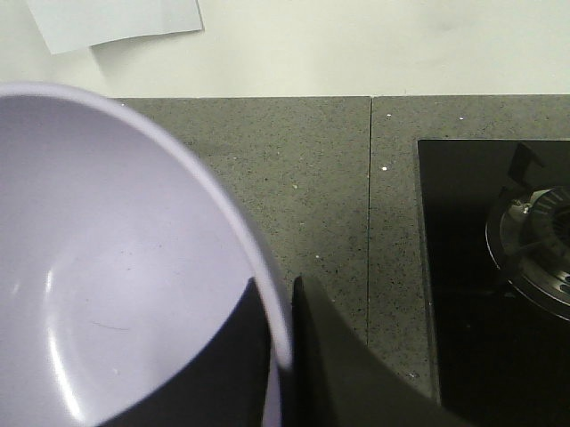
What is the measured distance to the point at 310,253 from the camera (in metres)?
0.477

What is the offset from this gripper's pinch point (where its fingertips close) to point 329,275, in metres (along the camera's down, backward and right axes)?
(0.050, -0.336, 0.047)

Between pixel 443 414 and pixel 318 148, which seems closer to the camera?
pixel 443 414

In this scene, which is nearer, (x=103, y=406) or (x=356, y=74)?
(x=103, y=406)

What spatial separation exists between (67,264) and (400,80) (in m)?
0.568

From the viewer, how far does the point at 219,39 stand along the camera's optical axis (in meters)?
0.626

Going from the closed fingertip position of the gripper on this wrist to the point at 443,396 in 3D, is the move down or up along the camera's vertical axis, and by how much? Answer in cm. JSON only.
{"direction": "down", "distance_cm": 13.3}

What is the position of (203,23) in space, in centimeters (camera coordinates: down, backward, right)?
(-24.1, -61.2, -11.2)

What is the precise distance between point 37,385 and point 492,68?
0.624 meters

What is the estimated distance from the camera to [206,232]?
0.461ft

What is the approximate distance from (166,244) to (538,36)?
58.6cm

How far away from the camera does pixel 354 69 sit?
2.067 feet

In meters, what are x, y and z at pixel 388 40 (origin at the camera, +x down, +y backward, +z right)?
(-0.210, -0.590, 0.138)

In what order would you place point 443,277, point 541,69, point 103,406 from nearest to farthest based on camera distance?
point 103,406 < point 443,277 < point 541,69

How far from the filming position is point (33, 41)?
677mm

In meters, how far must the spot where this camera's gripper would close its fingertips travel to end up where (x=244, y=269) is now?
0.022

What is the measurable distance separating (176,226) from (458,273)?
1.193 feet

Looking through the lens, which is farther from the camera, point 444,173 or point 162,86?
point 162,86

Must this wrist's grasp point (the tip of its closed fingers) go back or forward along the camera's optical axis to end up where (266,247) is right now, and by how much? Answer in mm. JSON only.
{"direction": "back", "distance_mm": 25}

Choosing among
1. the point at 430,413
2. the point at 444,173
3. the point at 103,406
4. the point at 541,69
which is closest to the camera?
the point at 430,413

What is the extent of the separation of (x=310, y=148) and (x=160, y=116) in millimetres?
251

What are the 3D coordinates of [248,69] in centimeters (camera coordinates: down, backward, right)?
(-19.1, -65.6, -5.5)

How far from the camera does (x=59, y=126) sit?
12.4 cm

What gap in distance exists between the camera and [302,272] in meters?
0.462

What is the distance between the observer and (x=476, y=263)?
44.2 cm

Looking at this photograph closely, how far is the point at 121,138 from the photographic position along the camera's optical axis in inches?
4.97

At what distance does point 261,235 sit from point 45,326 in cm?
10.7
